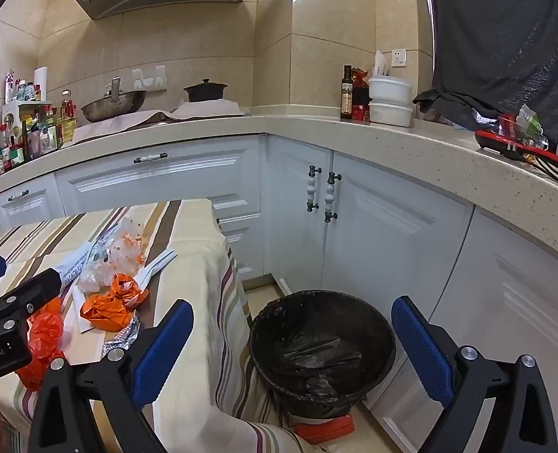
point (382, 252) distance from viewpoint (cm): 43.6
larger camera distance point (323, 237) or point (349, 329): point (323, 237)
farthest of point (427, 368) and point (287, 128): point (287, 128)
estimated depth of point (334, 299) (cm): 51.8
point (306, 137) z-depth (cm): 56.8
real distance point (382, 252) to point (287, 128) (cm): 43.1
